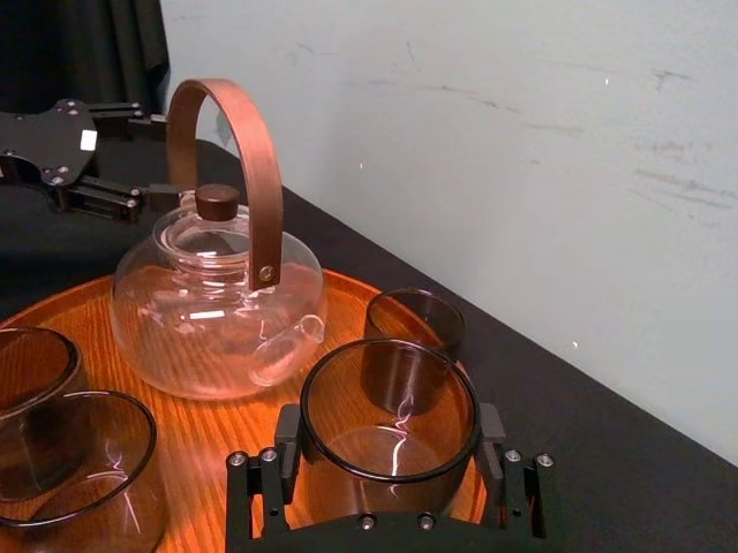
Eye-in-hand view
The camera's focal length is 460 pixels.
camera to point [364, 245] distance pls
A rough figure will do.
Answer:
That's 52 centimeters.
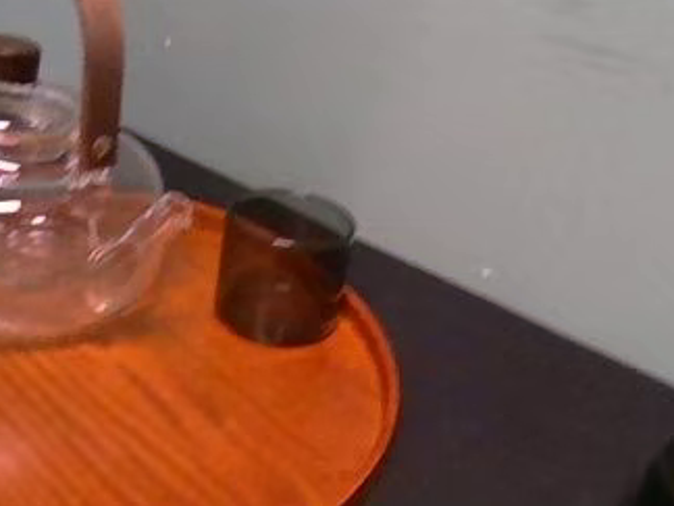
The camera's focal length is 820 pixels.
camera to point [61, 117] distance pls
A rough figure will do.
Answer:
That's 37 centimeters.
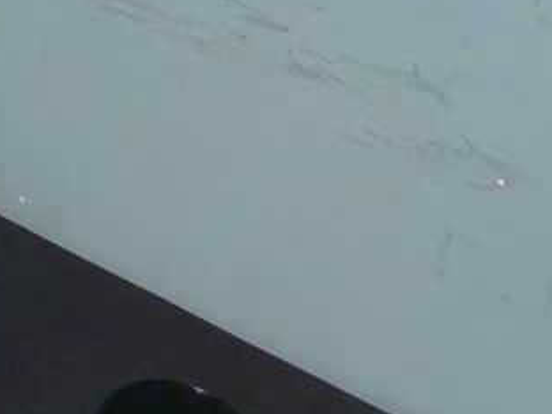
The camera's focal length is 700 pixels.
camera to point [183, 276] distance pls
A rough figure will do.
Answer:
That's 45 centimeters.
